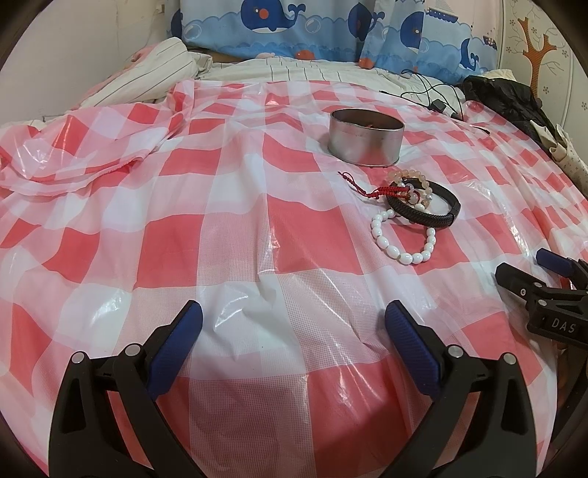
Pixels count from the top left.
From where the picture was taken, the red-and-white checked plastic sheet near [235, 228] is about 14 cm away.
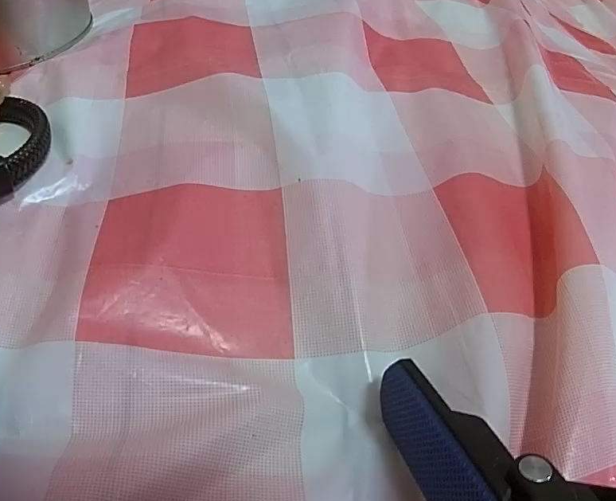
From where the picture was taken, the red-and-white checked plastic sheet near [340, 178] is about 16 cm away.
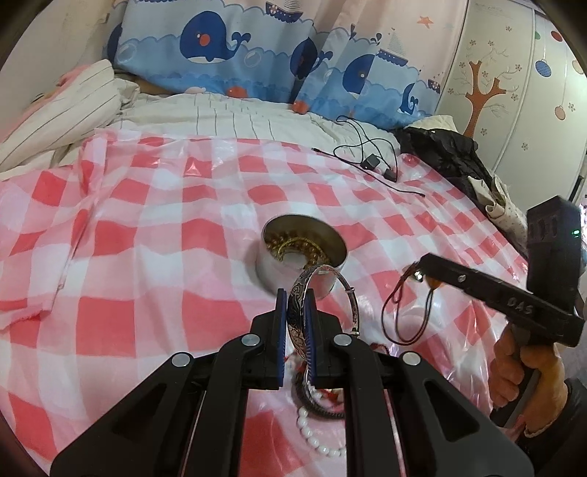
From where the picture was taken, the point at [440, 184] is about 64 cm away.
